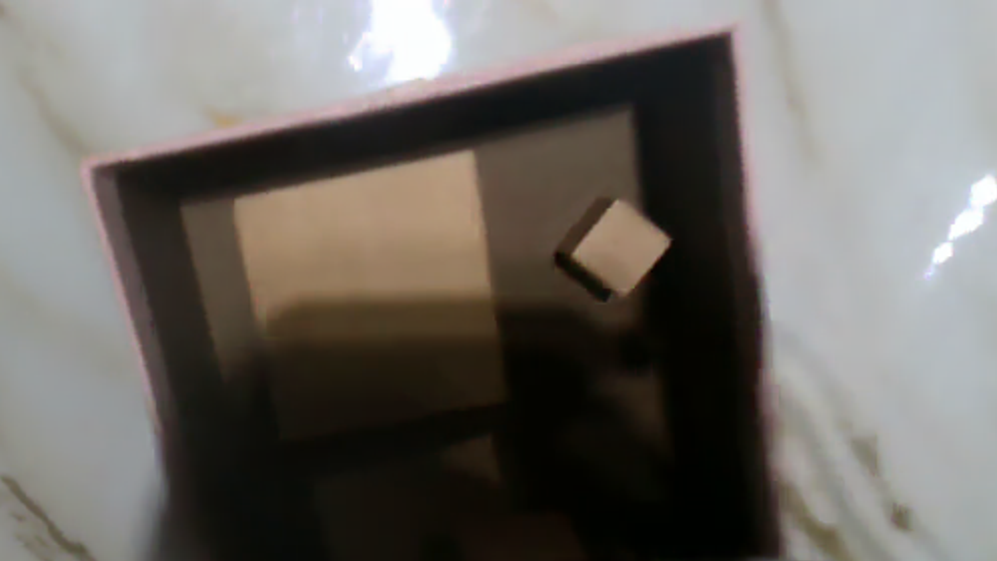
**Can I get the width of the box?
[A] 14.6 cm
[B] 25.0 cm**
A

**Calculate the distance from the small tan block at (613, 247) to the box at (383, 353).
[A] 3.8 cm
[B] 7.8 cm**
B

